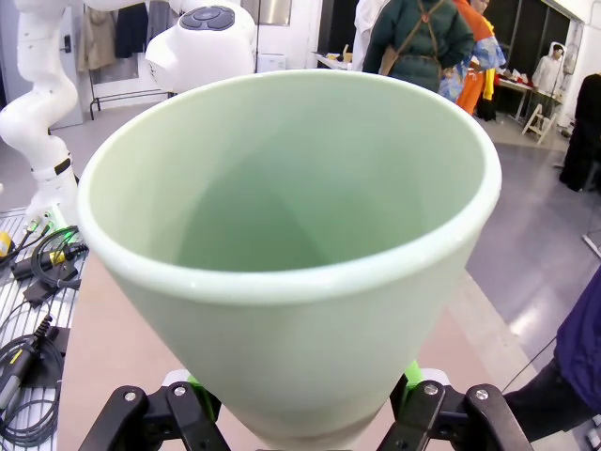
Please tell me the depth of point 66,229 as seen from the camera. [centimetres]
It's 73.6 cm away.
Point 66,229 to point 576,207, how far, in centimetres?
approx 386.3 cm
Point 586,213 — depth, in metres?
The camera is 2.570 m from point 586,213.
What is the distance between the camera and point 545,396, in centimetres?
Around 57.3 cm.
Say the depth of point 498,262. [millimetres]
Estimated at 1895 mm.
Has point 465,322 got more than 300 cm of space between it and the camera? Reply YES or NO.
NO
